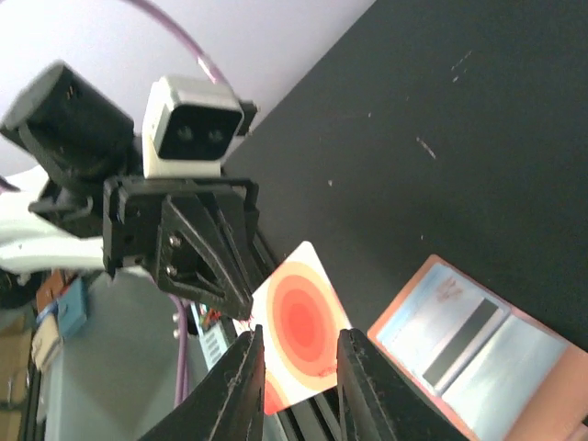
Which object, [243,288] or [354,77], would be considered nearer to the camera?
[243,288]

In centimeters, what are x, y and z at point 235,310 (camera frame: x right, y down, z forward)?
(-2.8, 4.5, 18.3)

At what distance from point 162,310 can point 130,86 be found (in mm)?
378

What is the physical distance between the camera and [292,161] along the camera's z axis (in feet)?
1.827

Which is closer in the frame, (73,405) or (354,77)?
(354,77)

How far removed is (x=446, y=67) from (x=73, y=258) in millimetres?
515

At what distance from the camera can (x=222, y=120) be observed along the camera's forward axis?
19.6 cm

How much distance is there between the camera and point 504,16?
43.5cm

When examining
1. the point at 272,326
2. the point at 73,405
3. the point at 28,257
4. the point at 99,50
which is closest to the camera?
the point at 272,326

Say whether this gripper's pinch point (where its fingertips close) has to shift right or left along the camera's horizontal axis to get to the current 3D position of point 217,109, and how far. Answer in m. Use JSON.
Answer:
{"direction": "left", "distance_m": 0.041}

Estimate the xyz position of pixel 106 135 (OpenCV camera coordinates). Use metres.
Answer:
(-0.128, -0.060, 0.249)

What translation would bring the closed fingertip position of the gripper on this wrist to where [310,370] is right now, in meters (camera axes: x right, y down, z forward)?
(0.005, 0.029, 0.054)

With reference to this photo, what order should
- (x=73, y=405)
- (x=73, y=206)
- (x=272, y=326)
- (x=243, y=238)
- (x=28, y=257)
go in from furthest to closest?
(x=73, y=405) > (x=28, y=257) > (x=73, y=206) > (x=243, y=238) > (x=272, y=326)

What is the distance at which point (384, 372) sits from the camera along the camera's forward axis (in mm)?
66

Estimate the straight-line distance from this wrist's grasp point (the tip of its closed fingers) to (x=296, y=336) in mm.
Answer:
62

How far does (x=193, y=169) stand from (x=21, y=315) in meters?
1.367

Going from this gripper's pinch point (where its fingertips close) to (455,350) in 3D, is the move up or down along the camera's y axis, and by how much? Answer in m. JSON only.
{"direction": "down", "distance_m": 0.074}

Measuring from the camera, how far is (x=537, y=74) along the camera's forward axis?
1.235 ft

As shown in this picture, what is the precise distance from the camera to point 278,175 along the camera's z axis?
0.561 meters

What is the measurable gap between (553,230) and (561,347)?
10.1 cm

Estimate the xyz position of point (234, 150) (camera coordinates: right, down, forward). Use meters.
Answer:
(-0.105, -0.134, 0.677)

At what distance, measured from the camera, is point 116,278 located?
2.378 feet

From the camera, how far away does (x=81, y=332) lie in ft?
2.350

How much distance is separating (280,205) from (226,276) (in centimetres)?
34.7

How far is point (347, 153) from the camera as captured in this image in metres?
0.493

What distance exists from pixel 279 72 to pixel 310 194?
1.050 feet
